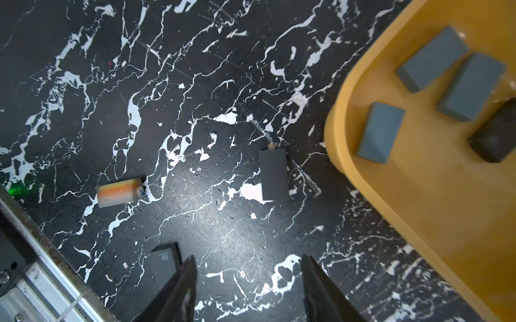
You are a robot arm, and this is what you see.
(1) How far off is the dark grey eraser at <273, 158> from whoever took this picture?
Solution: Somewhere near 0.164 m.
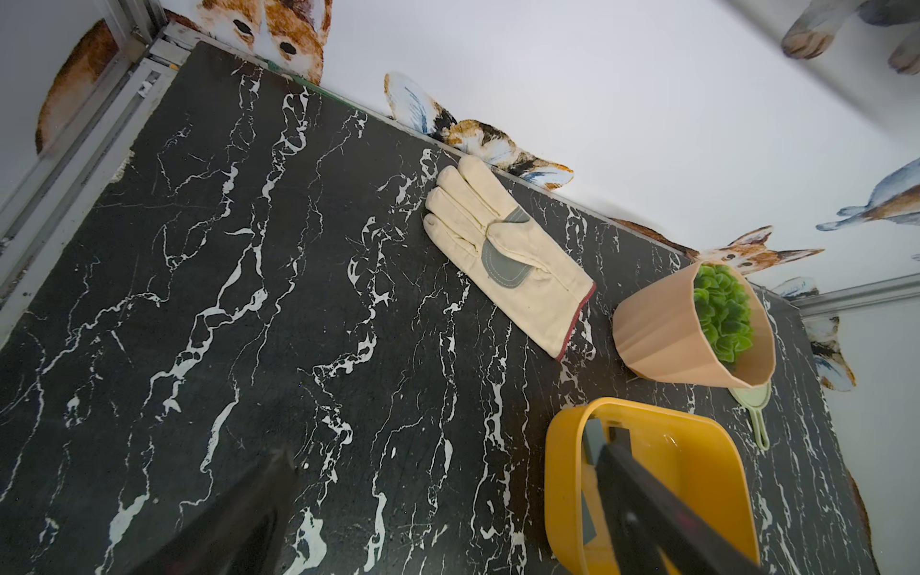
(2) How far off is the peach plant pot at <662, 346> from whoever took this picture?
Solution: Somewhere near 0.367 m.
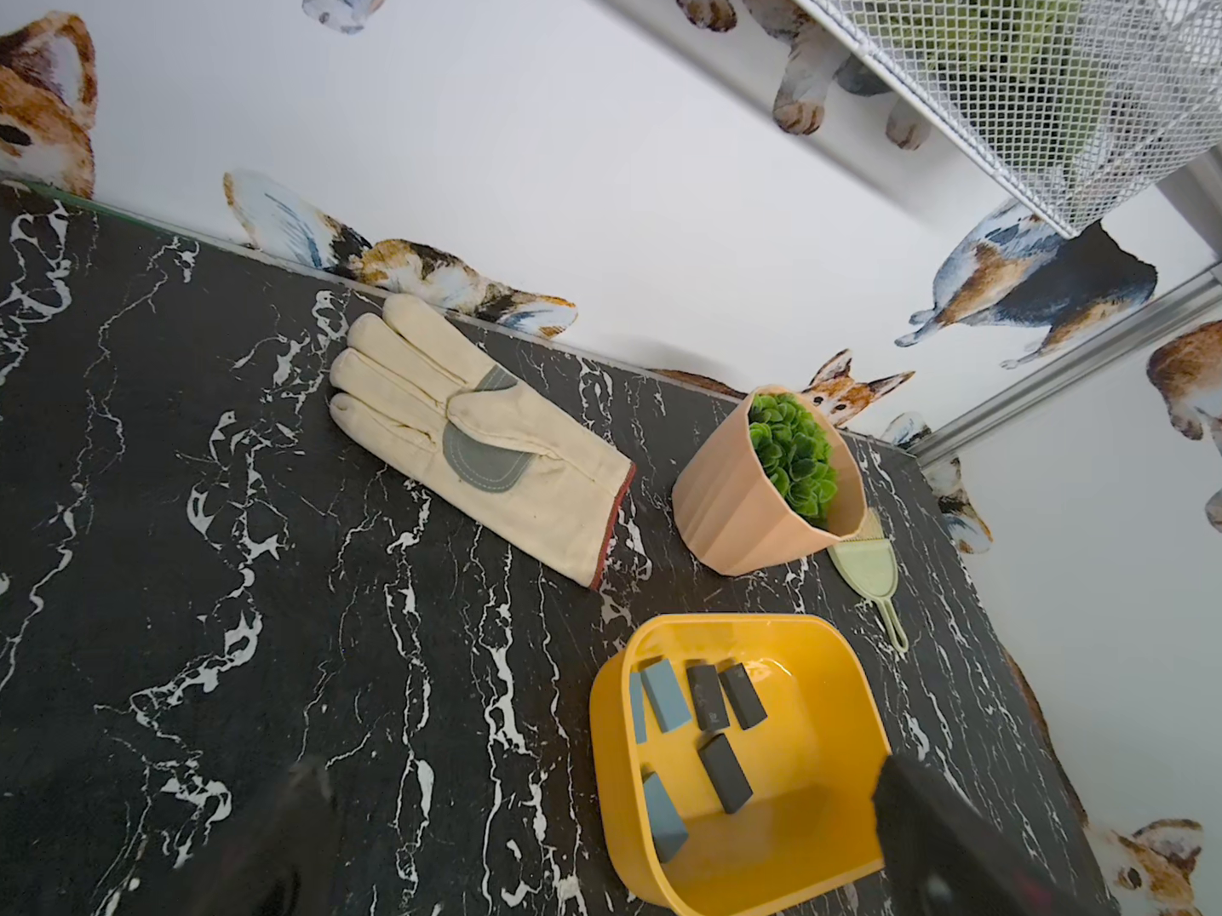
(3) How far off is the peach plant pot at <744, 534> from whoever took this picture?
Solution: Somewhere near 0.450 m.
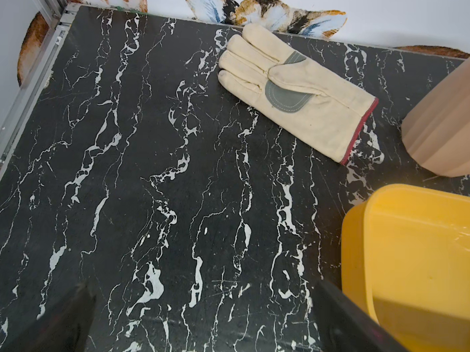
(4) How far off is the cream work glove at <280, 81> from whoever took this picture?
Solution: Somewhere near 0.349 m.
